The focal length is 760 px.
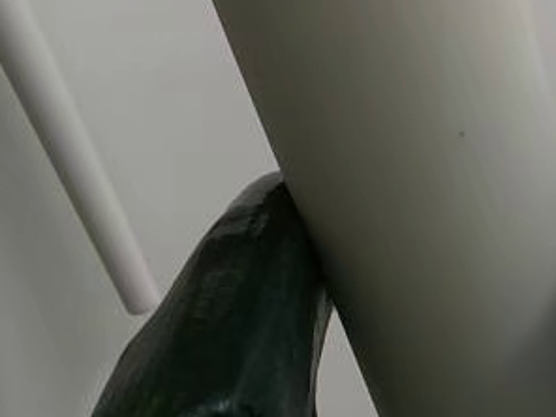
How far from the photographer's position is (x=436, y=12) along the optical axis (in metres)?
0.06

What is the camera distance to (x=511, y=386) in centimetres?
7.6

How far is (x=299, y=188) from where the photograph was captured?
77 millimetres

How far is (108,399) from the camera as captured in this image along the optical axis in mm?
69

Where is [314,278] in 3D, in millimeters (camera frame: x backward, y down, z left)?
(-78, 7, -4)

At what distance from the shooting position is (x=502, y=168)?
68mm

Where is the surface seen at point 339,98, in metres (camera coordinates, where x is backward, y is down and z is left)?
(-0.068, -0.010, -0.006)

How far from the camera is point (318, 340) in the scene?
80 mm

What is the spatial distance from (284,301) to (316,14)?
0.085 ft

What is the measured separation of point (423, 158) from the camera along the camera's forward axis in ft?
0.22

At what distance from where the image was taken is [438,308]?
7.4 centimetres

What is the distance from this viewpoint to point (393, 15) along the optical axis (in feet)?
0.21

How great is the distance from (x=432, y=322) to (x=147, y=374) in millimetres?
27

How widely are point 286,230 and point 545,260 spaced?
25mm

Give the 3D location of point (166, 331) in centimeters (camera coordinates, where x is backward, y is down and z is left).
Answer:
(-6.9, 1.0, 0.9)

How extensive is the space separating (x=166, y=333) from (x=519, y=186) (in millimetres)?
34
